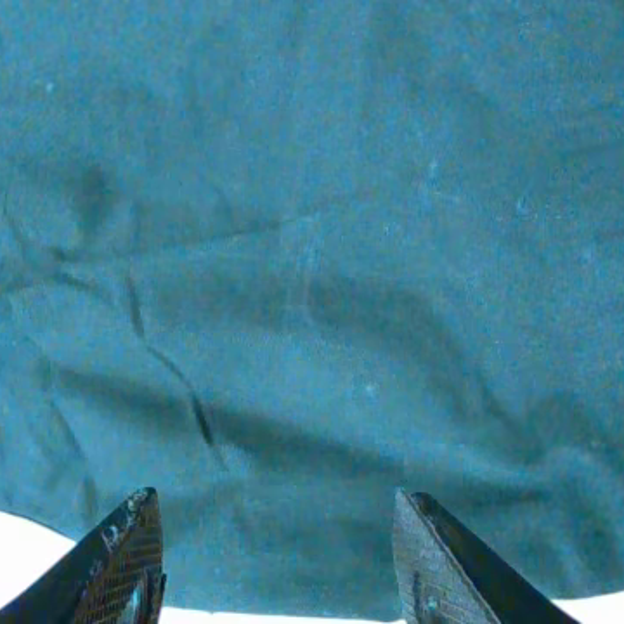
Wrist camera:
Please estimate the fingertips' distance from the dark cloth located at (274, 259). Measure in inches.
Approximately 4.9 inches.
